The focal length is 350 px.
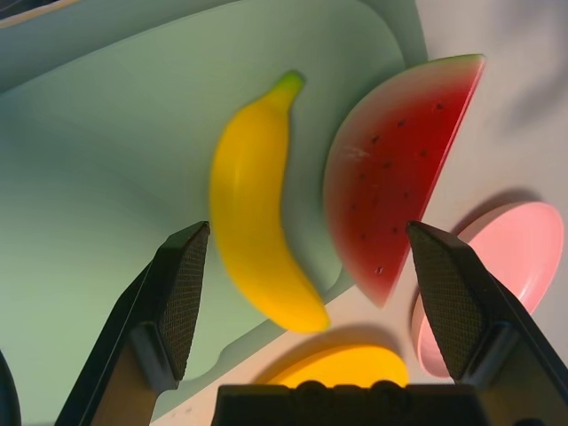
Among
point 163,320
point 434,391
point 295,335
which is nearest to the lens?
point 434,391

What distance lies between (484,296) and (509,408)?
0.078 ft

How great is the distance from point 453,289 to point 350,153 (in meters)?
0.115

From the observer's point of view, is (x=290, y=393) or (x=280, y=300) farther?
(x=280, y=300)

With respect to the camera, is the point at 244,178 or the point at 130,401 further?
the point at 244,178

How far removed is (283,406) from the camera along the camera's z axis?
60 millimetres

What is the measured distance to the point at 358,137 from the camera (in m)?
0.192

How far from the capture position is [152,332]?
0.267ft

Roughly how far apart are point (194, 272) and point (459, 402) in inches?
3.09

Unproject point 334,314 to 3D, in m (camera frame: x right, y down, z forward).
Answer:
(0.042, 0.077, 0.264)

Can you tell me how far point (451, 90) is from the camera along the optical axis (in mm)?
164

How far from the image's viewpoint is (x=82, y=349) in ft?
0.591

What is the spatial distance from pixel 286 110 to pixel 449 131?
0.266 ft

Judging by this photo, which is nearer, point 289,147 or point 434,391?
point 434,391

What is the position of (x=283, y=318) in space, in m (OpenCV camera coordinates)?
(0.003, 0.067, 0.221)

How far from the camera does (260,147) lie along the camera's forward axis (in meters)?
0.179

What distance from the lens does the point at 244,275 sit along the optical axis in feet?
0.664

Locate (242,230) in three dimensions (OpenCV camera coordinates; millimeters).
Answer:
(-20, 9, 190)

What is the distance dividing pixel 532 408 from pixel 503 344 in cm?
1.2

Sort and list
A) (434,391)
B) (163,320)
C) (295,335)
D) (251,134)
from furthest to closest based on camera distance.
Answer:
(295,335), (251,134), (163,320), (434,391)

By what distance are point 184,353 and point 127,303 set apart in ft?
0.079

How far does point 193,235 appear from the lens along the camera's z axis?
113 mm

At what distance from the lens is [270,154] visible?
7.21 inches
